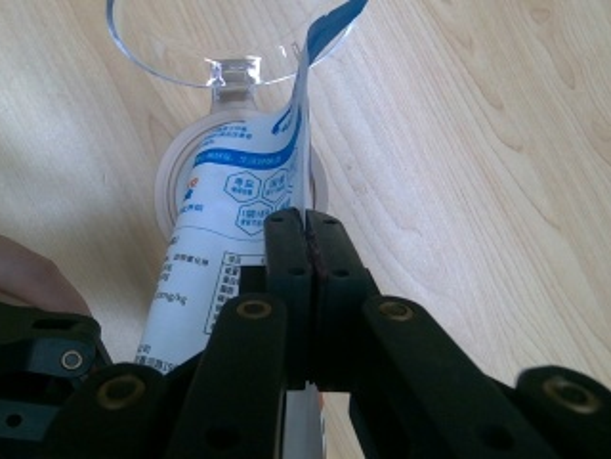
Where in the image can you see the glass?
(231, 37)

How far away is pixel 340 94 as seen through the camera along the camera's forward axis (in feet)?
0.941

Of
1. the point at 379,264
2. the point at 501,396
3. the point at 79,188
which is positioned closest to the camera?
the point at 501,396

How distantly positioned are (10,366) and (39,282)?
0.048 metres

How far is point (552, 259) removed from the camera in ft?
1.051

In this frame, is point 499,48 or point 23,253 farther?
point 499,48

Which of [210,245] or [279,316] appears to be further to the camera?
[210,245]

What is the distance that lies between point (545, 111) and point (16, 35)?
1.198 ft

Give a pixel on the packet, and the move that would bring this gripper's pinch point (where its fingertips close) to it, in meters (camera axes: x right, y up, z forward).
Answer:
(231,238), offset (-0.024, 0.003, 0.032)

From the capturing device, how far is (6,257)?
12.9 centimetres

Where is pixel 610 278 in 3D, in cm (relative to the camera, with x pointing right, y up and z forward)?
(22.4, -3.6, 32.9)

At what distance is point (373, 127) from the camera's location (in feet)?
0.957

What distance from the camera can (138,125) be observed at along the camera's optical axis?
0.859 feet

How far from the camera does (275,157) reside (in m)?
0.159

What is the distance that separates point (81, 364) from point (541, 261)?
316mm

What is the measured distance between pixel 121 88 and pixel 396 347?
0.852 ft

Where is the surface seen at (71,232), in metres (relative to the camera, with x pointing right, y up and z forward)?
(-0.152, -0.002, 0.256)

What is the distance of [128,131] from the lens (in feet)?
0.856

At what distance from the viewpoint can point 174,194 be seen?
180 mm
